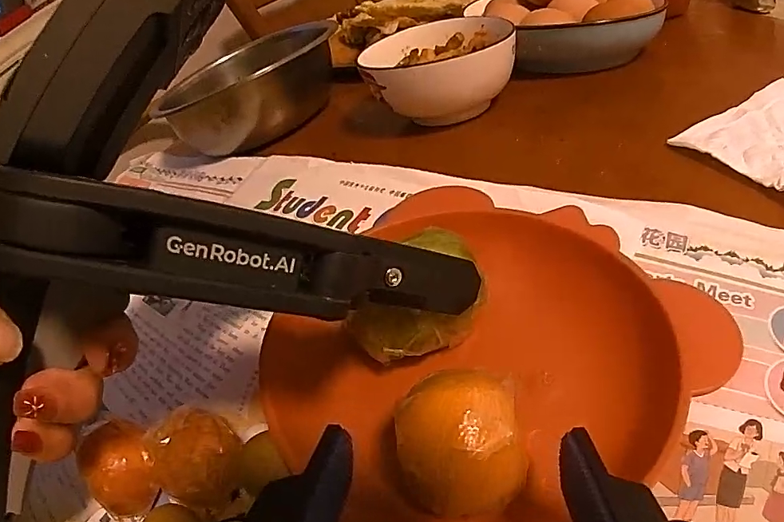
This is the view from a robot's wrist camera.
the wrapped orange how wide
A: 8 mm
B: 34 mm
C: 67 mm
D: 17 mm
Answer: B: 34 mm
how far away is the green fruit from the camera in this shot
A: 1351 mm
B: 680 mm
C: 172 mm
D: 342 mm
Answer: C: 172 mm
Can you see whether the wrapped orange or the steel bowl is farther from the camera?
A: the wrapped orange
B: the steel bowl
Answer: B: the steel bowl
